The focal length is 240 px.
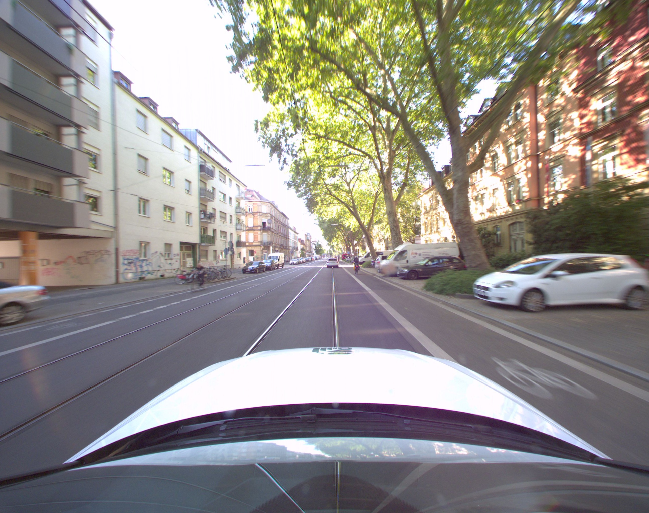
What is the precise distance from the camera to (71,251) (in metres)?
16.8

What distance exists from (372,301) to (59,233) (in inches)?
692

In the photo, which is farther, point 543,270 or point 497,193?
point 497,193

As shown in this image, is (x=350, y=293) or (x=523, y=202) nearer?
(x=350, y=293)

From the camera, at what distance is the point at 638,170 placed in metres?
13.1

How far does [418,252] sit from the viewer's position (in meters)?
18.3

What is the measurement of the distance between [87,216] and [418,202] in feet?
186

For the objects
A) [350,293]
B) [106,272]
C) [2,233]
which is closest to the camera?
[350,293]

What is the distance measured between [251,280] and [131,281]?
28.6 ft

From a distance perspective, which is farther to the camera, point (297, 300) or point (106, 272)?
point (106, 272)

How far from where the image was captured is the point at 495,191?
2432 cm

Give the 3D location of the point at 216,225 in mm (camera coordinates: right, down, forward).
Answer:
(-14852, -3899, 32190)

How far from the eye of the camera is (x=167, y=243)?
2213 cm

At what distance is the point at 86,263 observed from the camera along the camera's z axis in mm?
16767

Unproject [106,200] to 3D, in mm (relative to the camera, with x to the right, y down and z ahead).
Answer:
(-15075, -3658, 16431)

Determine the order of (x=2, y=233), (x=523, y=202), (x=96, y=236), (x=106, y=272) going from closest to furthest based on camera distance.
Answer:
(x=2, y=233) < (x=96, y=236) < (x=106, y=272) < (x=523, y=202)

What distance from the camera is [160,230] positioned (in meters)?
21.3

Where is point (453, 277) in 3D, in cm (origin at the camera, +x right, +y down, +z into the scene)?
(496, 88, 971)

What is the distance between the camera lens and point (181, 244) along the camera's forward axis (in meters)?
24.7

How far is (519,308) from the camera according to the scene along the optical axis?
6710mm

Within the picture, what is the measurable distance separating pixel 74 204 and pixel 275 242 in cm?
5244

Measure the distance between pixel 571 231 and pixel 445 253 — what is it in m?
6.83

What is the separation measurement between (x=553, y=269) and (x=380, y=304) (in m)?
4.65
